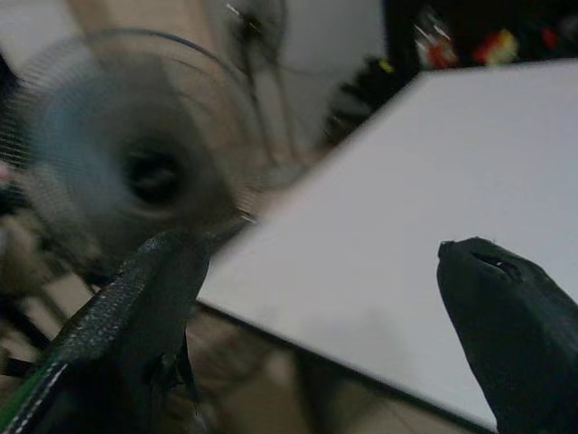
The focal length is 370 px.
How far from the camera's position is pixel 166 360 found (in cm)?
7.5

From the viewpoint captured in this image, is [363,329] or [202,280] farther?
[363,329]

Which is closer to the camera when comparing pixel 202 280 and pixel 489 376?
pixel 489 376

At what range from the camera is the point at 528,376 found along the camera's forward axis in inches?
2.60

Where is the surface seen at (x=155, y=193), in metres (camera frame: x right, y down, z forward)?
(-0.231, -0.041, 0.622)

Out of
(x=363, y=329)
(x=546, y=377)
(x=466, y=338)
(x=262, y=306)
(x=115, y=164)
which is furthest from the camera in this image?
(x=115, y=164)

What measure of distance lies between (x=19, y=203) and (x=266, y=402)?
26.12 inches

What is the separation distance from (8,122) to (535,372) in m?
0.696

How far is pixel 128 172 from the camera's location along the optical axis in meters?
0.600

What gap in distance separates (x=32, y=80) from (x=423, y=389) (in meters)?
0.665

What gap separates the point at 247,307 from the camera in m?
0.283

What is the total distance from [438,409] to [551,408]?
0.461 feet

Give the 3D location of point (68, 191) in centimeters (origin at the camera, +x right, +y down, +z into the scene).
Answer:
(-36.1, -4.4, 58.8)

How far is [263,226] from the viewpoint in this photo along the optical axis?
1.255 feet

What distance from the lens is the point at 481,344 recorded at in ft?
0.264

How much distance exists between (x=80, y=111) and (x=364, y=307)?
0.554 meters

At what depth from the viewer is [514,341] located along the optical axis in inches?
2.73

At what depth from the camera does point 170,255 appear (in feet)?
0.259

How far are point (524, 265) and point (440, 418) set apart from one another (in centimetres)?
14.2

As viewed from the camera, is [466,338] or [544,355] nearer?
[544,355]

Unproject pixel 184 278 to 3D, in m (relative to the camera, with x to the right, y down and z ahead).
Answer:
(-0.025, 0.014, 0.086)

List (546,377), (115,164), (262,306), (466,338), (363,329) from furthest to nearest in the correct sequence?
(115,164) → (262,306) → (363,329) → (466,338) → (546,377)

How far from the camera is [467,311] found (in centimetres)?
8.6
